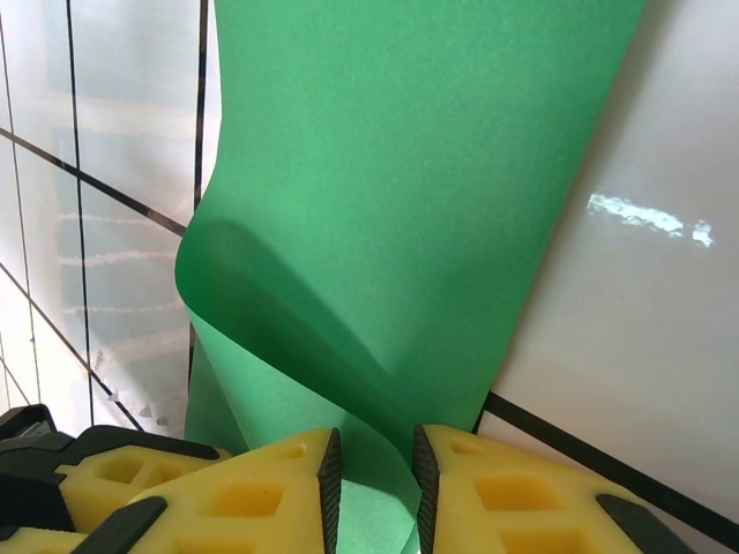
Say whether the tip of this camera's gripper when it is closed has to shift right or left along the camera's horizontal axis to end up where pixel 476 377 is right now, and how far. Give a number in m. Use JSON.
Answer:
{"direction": "right", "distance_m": 0.017}

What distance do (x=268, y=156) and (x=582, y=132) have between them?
67mm

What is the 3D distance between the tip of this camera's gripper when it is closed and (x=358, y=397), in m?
0.012

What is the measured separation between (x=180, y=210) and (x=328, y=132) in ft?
0.247

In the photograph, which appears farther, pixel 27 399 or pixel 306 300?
pixel 27 399

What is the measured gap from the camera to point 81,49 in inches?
6.91

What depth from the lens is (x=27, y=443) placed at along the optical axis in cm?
12.7

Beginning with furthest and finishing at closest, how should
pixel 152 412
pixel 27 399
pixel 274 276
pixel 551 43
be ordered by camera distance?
1. pixel 27 399
2. pixel 152 412
3. pixel 274 276
4. pixel 551 43

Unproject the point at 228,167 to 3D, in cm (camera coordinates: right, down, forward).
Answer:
(-3.6, -2.9, 11.5)

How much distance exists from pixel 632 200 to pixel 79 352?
0.870 feet

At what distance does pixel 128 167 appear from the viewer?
16.5cm

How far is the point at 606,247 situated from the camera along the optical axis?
0.066m

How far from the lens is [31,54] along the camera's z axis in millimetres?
213

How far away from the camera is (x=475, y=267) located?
77 mm

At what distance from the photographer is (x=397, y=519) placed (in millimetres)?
97

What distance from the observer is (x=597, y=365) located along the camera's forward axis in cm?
7.0

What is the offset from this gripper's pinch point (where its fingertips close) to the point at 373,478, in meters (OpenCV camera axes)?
(-0.001, 0.008, 0.005)

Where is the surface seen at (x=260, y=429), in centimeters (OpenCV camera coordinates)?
(-2.9, 3.9, 12.0)

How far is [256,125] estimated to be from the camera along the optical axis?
10.5 cm

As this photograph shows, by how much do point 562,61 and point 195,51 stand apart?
0.104m

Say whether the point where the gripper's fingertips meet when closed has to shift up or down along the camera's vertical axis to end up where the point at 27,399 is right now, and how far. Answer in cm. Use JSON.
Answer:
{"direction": "down", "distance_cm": 5.7}

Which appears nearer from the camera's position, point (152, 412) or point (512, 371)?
point (512, 371)

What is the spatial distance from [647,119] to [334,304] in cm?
6.5

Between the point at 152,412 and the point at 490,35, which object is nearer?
the point at 490,35

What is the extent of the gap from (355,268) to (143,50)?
0.111 metres

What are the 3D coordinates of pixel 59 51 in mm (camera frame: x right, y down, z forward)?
(-130, -97, 190)

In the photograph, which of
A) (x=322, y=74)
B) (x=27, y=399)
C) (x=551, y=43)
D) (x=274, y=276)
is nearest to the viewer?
(x=551, y=43)
